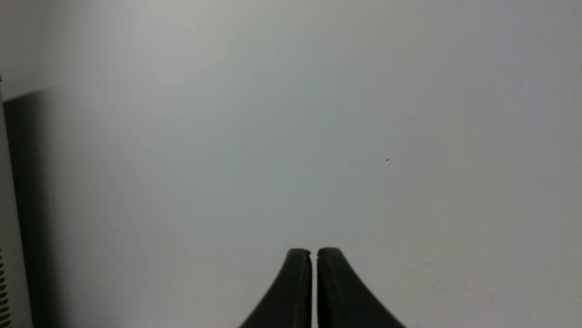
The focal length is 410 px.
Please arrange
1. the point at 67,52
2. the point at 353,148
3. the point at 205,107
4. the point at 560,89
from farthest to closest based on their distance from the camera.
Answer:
the point at 67,52
the point at 205,107
the point at 353,148
the point at 560,89

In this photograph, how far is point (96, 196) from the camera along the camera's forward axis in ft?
3.127

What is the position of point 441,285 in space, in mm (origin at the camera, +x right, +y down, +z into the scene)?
(211, 169, 615)

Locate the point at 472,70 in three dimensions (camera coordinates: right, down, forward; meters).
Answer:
(0.236, -0.138, 0.567)

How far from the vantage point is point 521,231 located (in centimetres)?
55.8

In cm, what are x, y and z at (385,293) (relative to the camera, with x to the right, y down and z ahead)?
(13.7, 19.4, 66.0)

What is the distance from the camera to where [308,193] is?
70.8cm

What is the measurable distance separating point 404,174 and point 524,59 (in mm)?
217

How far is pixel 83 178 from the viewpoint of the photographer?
0.965 m

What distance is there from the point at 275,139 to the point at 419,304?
0.357 metres

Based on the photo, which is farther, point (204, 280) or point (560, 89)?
point (204, 280)

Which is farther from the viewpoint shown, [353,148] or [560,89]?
[353,148]

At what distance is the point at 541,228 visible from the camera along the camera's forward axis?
1.792 feet

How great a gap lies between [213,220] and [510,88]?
1.838 ft

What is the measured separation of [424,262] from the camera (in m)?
0.625

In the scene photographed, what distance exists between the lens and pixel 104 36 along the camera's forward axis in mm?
886

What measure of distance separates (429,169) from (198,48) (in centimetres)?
47.8

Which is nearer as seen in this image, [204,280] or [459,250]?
[459,250]

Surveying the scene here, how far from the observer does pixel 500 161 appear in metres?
0.561

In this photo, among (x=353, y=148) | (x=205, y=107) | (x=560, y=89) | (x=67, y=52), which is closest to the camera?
(x=560, y=89)

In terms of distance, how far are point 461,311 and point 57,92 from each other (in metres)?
0.963

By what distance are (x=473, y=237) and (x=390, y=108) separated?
8.73 inches

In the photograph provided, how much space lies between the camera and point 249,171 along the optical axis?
76.0 cm
